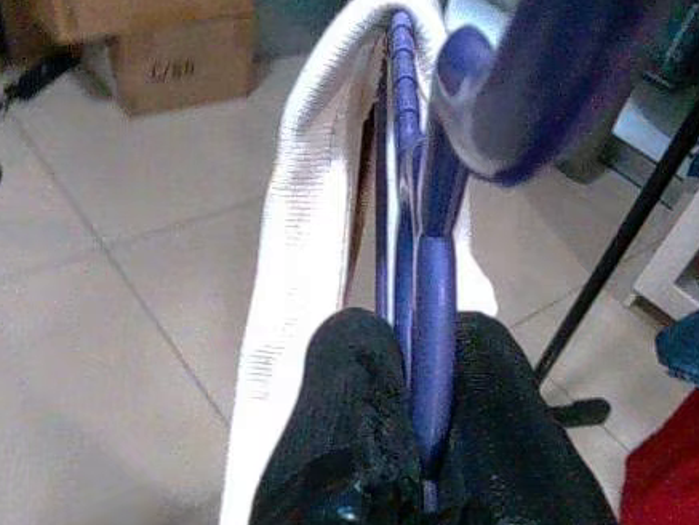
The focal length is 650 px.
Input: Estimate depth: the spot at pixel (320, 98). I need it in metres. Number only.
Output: 0.155
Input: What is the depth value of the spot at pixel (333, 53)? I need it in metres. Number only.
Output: 0.153
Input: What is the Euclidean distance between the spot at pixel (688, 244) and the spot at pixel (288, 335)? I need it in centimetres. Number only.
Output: 124.5
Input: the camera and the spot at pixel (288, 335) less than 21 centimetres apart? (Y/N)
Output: Y
